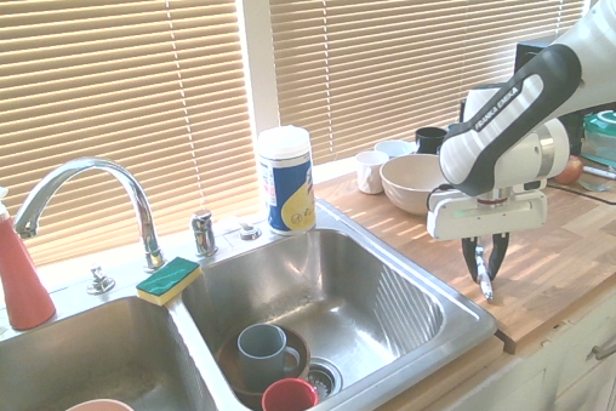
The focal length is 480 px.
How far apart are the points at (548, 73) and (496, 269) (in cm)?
45.5
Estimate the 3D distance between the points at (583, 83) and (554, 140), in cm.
17.4
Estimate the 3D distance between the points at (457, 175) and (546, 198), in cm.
24.6
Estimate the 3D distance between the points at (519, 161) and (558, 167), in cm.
6.8
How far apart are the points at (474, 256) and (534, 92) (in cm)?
39.2
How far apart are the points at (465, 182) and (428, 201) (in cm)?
16.4
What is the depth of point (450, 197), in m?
0.78
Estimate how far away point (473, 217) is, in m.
0.79
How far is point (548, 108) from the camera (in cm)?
50.4
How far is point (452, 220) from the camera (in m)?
0.79
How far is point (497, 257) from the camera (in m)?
0.83
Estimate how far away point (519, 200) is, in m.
0.79
